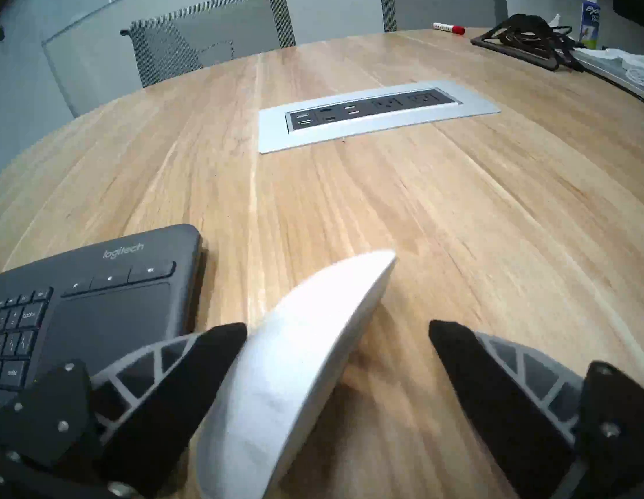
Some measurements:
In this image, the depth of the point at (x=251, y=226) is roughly 18.5 centimeters.
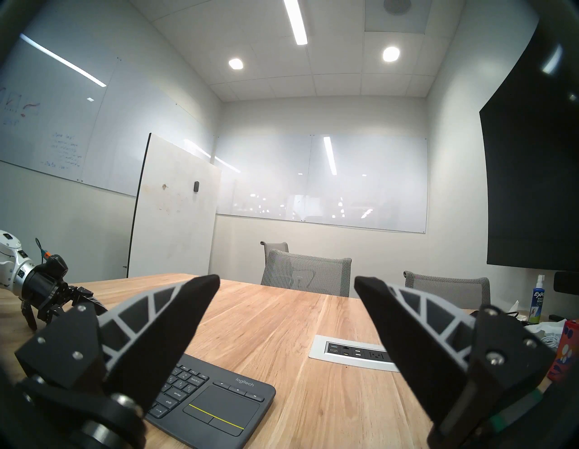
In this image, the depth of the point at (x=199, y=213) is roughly 272.4 centimeters.
